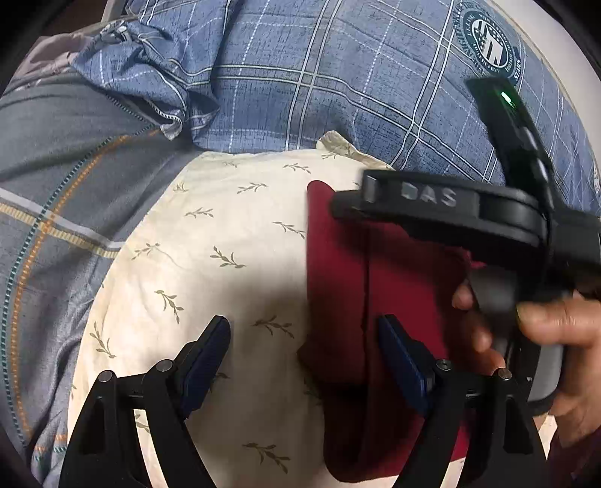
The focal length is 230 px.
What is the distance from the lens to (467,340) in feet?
0.35

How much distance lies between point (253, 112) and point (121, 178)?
0.18m

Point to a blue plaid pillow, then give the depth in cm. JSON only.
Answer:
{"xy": [338, 75], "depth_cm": 21.8}

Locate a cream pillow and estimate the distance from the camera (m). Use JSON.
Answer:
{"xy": [225, 240], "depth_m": 0.162}

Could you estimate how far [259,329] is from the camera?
0.438 ft

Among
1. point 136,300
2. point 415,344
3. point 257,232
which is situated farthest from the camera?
point 257,232

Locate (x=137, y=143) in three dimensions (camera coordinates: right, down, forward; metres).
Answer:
(-0.164, -0.110, 0.166)

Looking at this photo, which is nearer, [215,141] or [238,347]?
[238,347]

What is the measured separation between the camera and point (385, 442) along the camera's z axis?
3.28 inches

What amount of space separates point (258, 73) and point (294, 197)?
0.18 meters

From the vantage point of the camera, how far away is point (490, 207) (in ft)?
0.23

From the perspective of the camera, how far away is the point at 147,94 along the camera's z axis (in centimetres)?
15.9

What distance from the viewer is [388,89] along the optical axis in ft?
0.73

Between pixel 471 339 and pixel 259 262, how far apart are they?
14.6 cm

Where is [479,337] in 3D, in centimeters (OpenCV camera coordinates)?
(9.7, 4.5, 9.4)

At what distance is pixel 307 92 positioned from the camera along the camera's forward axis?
231 mm

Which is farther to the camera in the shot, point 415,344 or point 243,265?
point 243,265

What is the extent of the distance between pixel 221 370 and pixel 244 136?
10.71 inches

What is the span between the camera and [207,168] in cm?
22.1

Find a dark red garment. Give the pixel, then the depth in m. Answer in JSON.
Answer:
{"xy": [338, 277], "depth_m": 0.151}
